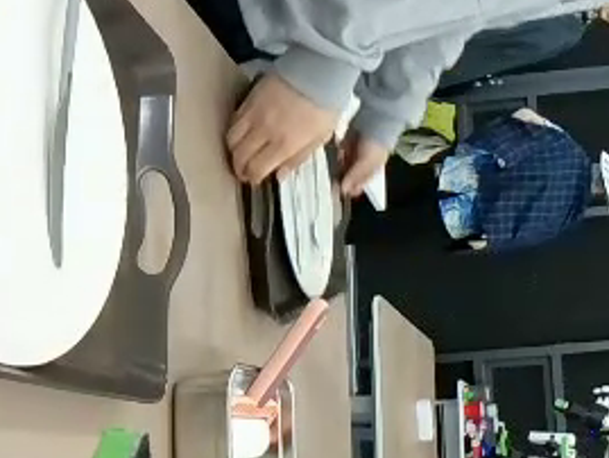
between pixel (576, 348) and pixel (490, 150) which is further from camera
Answer in a sentence.
Answer:
I think pixel (576, 348).
Looking at this photo, what's the depth of pixel (567, 155)? Tell me briefly.
Answer:
Depth: 3.27 m.
Please tell me the depth of pixel (105, 41) as seen from the camera. Tell me briefly.
Answer:
Close to 0.59 m.
